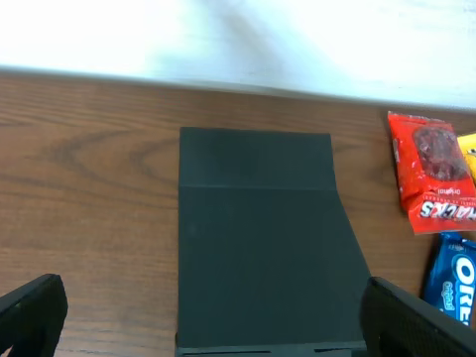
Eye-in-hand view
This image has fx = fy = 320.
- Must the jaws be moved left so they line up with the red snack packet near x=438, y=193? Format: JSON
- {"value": false}
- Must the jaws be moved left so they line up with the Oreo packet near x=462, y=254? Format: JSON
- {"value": false}
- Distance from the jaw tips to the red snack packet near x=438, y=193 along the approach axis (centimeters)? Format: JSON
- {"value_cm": 27.6}
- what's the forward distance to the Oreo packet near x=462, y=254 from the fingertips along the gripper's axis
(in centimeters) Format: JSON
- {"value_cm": 23.0}
